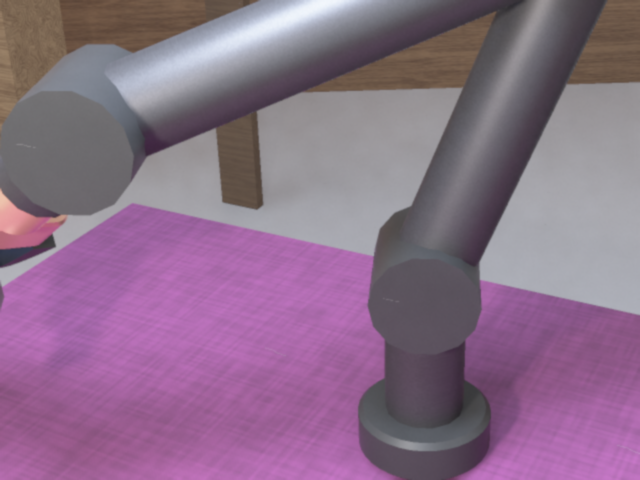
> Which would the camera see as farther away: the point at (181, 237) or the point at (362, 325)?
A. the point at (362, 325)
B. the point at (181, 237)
B.
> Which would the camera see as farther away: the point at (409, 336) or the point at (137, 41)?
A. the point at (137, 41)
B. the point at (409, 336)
A.
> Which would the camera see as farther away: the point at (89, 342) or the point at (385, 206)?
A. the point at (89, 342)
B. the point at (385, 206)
B.
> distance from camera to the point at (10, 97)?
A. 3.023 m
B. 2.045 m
A.
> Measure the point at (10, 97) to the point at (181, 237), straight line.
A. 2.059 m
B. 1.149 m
A.
